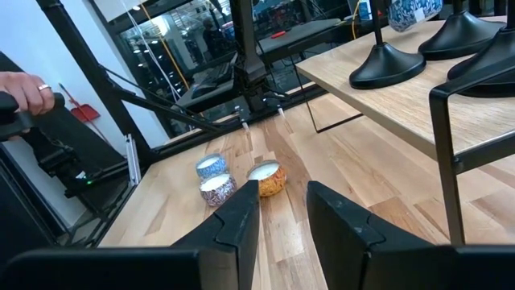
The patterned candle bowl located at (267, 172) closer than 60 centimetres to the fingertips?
yes

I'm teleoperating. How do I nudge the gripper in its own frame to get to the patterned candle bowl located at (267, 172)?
left 0.4 centimetres; down 12.8 centimetres; forward 27.5 centimetres

